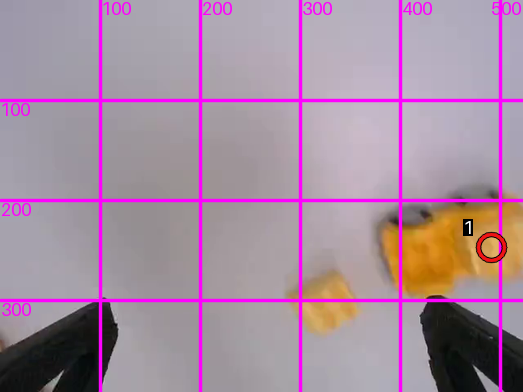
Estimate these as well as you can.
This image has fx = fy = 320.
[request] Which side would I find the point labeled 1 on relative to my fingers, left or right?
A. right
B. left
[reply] A.
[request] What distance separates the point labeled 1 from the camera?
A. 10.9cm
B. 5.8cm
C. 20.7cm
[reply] C.
